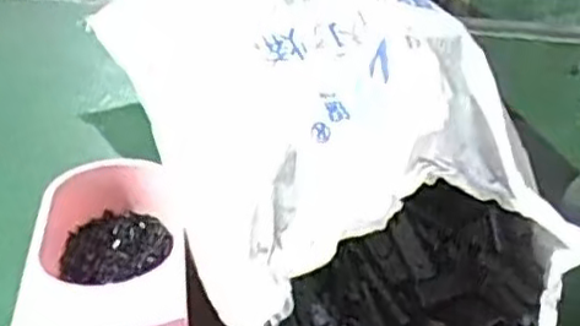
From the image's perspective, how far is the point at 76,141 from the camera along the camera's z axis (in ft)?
3.95

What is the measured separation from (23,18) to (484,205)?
105.9 centimetres

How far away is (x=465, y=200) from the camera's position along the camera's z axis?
0.80 metres

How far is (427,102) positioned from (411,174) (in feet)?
0.26

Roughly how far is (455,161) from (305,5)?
0.950ft

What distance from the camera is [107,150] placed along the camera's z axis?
3.749ft

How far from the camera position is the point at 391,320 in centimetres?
82.1

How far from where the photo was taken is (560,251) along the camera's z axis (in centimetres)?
76.7

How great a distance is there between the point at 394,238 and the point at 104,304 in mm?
285

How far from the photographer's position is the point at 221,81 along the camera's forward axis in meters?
0.92

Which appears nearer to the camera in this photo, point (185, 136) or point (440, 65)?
point (440, 65)

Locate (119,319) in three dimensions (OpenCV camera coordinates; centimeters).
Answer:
(-14.9, 13.7, 73.8)

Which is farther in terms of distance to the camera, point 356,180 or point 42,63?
point 42,63

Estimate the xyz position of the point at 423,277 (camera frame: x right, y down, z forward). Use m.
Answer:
(0.135, 0.115, 0.835)

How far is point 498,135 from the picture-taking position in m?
0.83

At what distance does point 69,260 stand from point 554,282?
0.50 metres

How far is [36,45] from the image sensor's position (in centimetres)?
156.1

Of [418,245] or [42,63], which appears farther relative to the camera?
[42,63]

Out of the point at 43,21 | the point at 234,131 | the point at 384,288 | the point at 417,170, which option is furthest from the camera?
the point at 43,21

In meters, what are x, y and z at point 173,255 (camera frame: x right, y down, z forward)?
(-0.114, 0.091, 0.823)

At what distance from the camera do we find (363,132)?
803mm

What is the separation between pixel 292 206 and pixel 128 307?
17.4 cm

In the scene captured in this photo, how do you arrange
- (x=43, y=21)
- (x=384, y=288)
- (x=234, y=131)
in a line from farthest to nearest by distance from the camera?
(x=43, y=21)
(x=234, y=131)
(x=384, y=288)
